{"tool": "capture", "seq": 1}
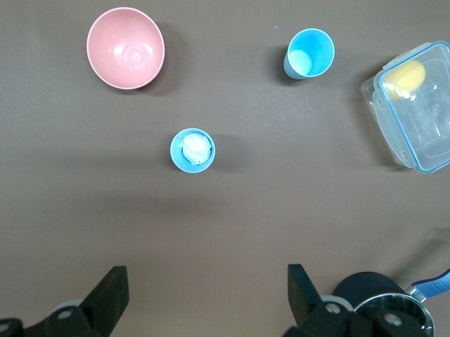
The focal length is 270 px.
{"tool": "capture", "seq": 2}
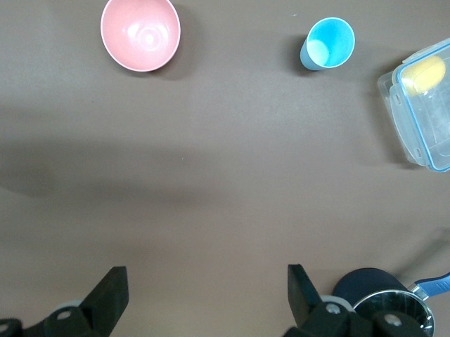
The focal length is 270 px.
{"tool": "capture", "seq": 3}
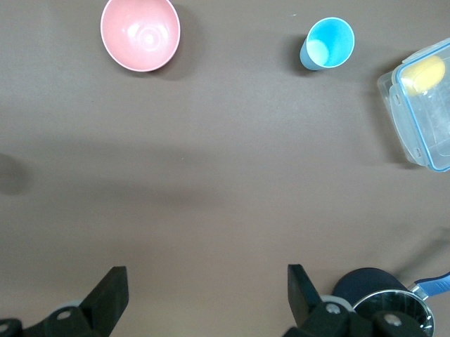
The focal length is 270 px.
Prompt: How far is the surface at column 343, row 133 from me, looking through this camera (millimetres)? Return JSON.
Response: {"answer_mm": 538}

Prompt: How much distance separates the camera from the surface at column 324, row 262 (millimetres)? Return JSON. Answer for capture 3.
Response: {"answer_mm": 589}

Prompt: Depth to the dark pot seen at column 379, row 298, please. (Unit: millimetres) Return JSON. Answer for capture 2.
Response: {"answer_mm": 510}

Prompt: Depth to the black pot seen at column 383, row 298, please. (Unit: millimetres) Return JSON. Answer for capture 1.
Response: {"answer_mm": 505}

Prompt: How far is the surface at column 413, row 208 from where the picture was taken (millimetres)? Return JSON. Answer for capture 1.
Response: {"answer_mm": 568}

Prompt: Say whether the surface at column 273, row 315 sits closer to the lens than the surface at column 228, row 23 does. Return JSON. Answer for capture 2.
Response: {"answer": false}

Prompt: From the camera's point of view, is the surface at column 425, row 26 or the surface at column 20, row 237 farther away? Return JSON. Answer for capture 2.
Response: {"answer": "surface at column 20, row 237"}

